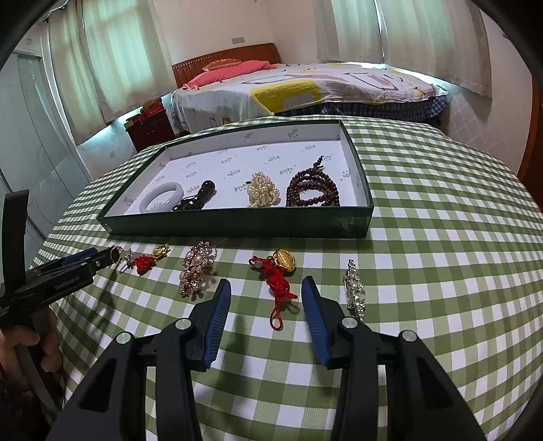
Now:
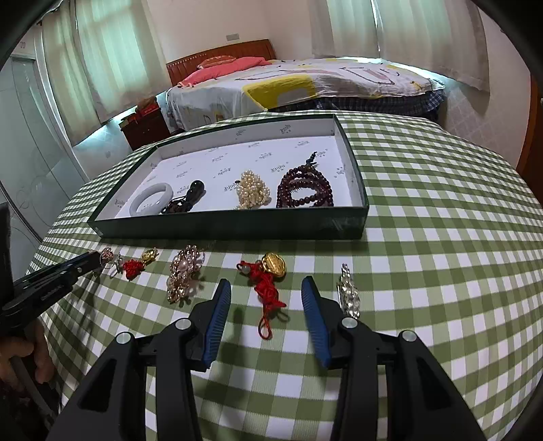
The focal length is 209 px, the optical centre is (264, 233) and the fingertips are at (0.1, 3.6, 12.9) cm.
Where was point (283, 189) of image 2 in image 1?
[292, 190]
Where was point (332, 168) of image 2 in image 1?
[338, 171]
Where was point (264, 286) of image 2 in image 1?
[276, 279]
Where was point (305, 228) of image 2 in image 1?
[314, 226]
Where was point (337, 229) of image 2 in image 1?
[344, 227]
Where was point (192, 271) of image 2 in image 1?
[205, 266]
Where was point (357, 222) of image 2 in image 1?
[362, 221]
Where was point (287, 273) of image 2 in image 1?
[296, 268]
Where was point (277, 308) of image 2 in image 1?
[288, 300]
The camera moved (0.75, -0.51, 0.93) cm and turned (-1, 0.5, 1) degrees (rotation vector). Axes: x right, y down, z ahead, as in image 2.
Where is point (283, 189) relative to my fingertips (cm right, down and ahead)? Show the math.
In image 1: (292, 190)
Lens distortion: small
Corrected for the turn = (292, 190) rotated by (1, -0.5, -1) degrees = (289, 186)
Disparity in x = 289 − 283 = 6 px, too small to triangulate
Estimated depth ≈ 19.9 cm
Right of the camera = (x − centre x) × depth / focal length = (283 − 264) × 19.9 / 209 = 1.8 cm
Down from the camera = (y − centre y) × depth / focal length = (189 − 233) × 19.9 / 209 = -4.2 cm
From the fingertips = (right, down, depth) − fingertips = (1.8, -4.2, 19.9) − (0.1, 3.6, 12.9) = (1.7, -7.8, 7.0) cm
If I closed now, would that point be between the fingertips? no
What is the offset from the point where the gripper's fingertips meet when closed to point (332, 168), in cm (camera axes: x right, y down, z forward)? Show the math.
In image 1: (338, 171)
Lens distortion: small
Corrected for the turn = (338, 171) rotated by (1, -0.5, -1) degrees = (335, 166)
Disparity in x = 335 − 332 = 3 px, too small to triangulate
Estimated depth ≈ 22.1 cm
Right of the camera ≈ 7.8 cm
Down from the camera ≈ -7.4 cm
From the fingertips = (right, down, depth) − fingertips = (7.8, -7.4, 22.1) − (0.1, 3.6, 12.9) = (7.7, -11.0, 9.2) cm
If I closed now, would that point be between the fingertips? no
